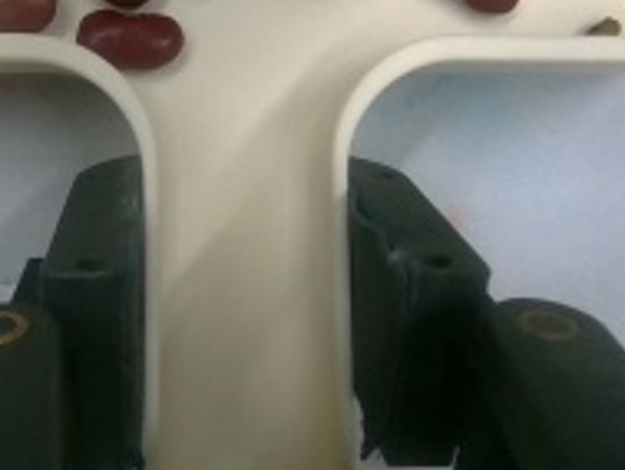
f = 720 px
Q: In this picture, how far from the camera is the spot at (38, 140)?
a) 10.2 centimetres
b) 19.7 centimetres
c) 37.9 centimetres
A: a)
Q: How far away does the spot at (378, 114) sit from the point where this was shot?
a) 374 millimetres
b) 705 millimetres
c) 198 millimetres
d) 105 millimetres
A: d)
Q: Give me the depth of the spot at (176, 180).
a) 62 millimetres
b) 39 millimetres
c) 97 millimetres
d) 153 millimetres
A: c)
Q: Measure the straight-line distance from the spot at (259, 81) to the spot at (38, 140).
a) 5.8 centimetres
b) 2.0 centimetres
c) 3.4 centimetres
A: c)
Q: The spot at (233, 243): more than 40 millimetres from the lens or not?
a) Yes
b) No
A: a)
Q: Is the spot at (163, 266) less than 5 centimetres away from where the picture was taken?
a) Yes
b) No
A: b)
